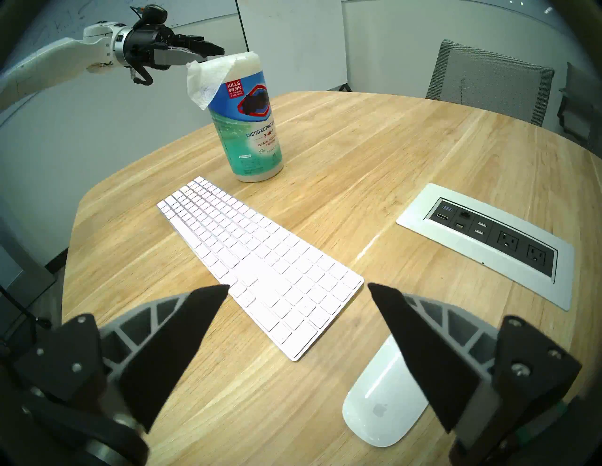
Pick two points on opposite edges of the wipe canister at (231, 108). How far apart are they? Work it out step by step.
Actual size ≈ 21.1 cm
Endpoints: (220, 57), (247, 181)
Size in the image = √((247 - 220)² + (181 - 57)²) = 127 px
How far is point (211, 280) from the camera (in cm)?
29.6
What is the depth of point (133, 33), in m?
0.31
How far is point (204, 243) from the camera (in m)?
0.34
